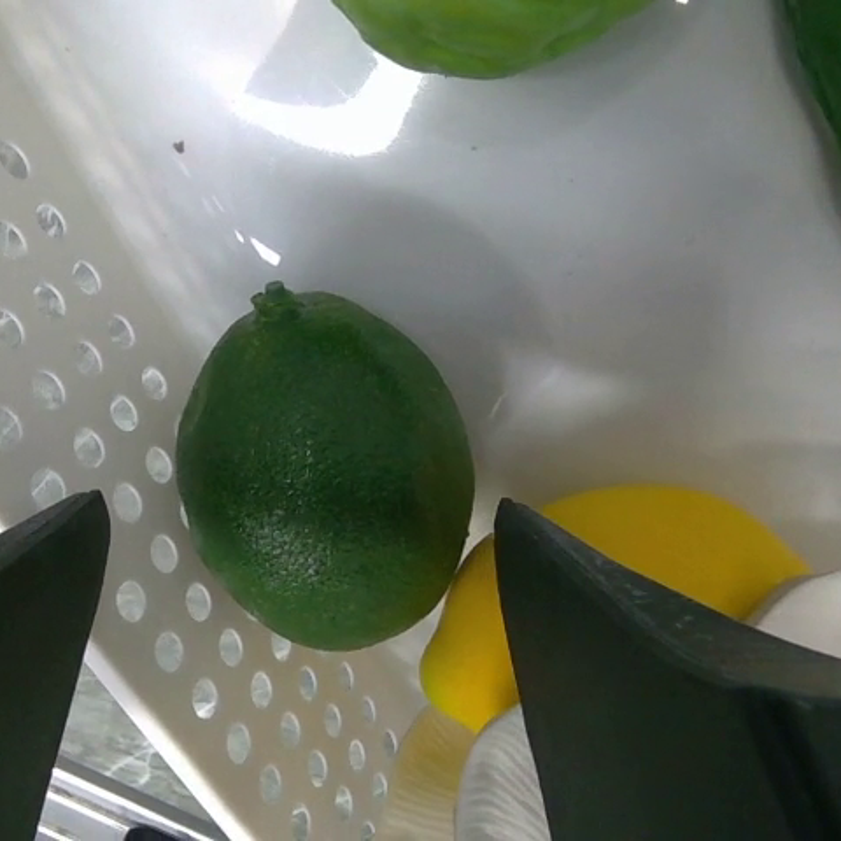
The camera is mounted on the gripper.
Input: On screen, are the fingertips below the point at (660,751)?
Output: no
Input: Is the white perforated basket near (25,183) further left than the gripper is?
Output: yes
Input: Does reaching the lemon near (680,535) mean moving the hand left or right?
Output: right
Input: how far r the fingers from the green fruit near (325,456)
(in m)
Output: about 0.015 m
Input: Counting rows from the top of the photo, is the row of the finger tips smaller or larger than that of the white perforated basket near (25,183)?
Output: larger
